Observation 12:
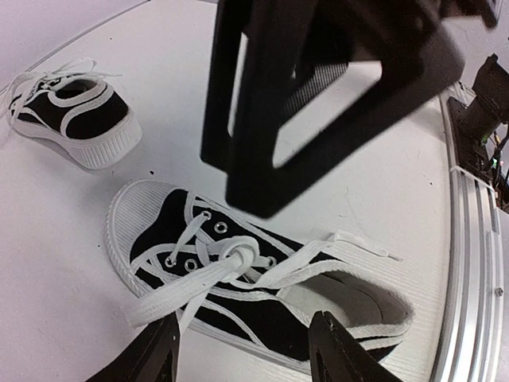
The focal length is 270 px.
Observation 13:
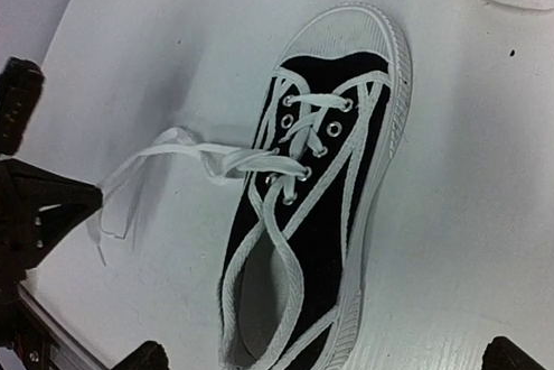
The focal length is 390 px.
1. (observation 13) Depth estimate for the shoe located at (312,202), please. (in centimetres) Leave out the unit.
18.3
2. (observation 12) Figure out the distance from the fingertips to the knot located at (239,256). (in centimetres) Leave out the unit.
5.7
